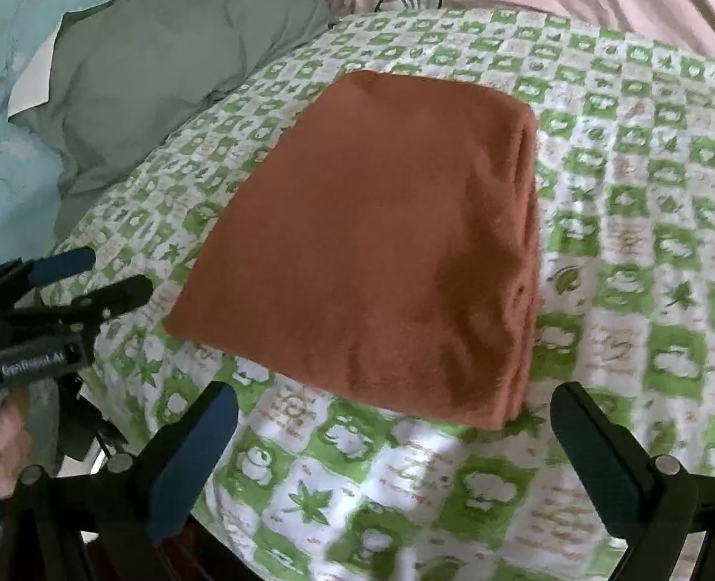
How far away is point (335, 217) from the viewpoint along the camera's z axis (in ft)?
0.777

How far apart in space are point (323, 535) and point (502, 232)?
7.64 inches

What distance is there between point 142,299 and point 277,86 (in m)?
0.436

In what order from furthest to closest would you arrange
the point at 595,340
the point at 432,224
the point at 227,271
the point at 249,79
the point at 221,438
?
the point at 249,79 → the point at 227,271 → the point at 432,224 → the point at 595,340 → the point at 221,438

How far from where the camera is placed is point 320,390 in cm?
20.8

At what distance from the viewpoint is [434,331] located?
0.180 m

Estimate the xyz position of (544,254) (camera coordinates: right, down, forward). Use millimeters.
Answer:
(128, -24, 233)

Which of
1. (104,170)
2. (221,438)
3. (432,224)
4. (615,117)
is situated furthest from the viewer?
(104,170)

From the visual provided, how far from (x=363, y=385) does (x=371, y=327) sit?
2.9 centimetres

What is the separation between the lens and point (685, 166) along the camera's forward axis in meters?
0.223

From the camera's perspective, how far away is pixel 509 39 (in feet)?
1.267

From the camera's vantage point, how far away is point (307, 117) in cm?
34.4

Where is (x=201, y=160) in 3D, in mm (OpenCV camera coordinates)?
(-199, -160, 421)

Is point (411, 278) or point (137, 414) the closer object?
point (411, 278)

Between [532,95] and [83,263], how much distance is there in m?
0.448

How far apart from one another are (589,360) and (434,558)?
0.130 metres

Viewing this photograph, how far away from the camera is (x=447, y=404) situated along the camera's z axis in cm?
15.6

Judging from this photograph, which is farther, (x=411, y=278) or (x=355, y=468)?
(x=411, y=278)

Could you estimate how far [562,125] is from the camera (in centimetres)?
30.1

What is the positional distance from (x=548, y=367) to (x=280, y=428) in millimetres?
155

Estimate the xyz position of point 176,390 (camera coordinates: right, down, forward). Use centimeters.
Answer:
(-12.8, 7.0, 23.4)

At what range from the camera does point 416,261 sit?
20.7 cm

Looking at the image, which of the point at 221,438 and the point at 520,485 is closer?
the point at 221,438
